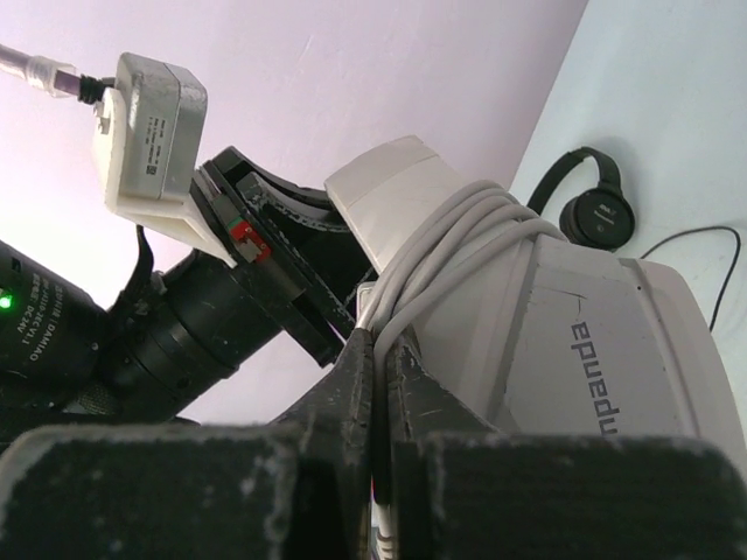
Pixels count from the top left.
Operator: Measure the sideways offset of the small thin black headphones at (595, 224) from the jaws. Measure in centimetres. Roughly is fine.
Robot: 21 cm right.
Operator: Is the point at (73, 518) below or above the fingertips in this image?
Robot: In the image, the point at (73, 518) is below the fingertips.
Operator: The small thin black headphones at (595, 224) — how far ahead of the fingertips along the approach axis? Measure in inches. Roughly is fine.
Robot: 11 in along the approach axis.
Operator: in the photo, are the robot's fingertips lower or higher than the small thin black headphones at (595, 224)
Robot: The robot's fingertips are lower in the photo.
